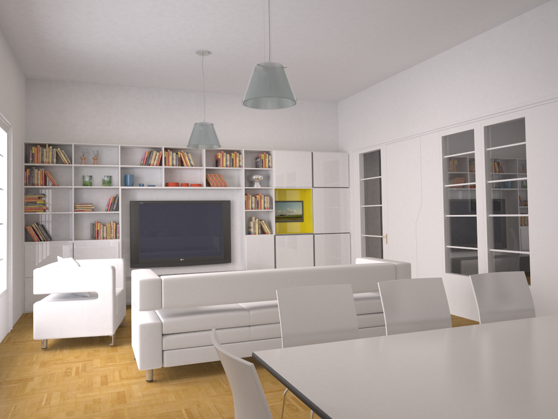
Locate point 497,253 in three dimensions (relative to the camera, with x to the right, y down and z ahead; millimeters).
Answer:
(2579, 636, 5696)

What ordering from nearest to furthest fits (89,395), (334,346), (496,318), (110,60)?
1. (334,346)
2. (496,318)
3. (89,395)
4. (110,60)

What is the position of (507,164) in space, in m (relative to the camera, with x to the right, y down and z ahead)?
(2.63, -0.40, 5.56)

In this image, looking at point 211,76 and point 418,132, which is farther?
point 211,76

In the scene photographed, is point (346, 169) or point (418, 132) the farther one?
point (346, 169)

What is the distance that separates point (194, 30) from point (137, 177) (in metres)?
3.06

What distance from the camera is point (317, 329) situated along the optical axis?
8.95 feet

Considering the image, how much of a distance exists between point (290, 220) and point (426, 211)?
2704mm

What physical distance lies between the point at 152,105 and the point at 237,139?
61.4 inches

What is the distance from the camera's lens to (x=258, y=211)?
8575mm

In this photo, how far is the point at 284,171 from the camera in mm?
8463

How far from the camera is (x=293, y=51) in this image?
6.38 metres

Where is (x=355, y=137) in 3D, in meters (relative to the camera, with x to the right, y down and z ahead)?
(1.38, -1.11, 8.70)

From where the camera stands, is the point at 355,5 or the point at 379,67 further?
the point at 379,67

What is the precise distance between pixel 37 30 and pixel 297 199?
495cm

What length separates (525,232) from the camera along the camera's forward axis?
210 inches

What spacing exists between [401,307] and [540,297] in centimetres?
296

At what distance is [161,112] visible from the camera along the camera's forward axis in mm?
8127

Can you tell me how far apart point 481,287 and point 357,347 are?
137 cm

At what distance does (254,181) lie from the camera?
8.38 m

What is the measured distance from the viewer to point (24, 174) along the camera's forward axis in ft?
23.1

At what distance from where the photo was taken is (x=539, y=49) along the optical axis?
510 cm

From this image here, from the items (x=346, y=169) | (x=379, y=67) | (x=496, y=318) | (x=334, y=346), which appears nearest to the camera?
(x=334, y=346)
